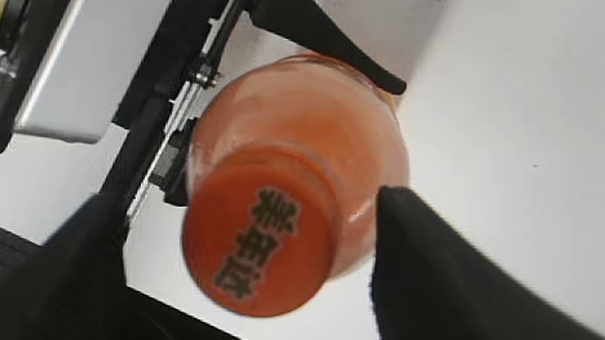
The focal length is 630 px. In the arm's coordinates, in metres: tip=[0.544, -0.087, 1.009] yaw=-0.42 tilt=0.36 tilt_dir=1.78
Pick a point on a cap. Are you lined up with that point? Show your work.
Cap: at (260, 233)
Going straight down, the gripper lands at: (250, 241)
Gap right in the image ≈ 0.004 m
Gap up in the image ≈ 0.004 m
Image right, in the arm's axes = (cos(yaw), sin(yaw)) = (cos(-0.42), sin(-0.42)) = (0.913, -0.408)
Image up, in the arm's axes = (-sin(yaw), cos(yaw)) = (0.408, 0.913)
Move = gap right × image right + gap up × image up = 0.004 × (0.913, -0.408) + 0.004 × (0.408, 0.913) = (0.005, 0.002) m
Target = tip + move = (0.544, -0.087) + (0.005, 0.002) = (0.549, -0.085) m
Distance to move = √(0.005² + 0.002²) = 0.005 m
Lined up (within 0.02 m)? 0.005 < 0.02, so yes
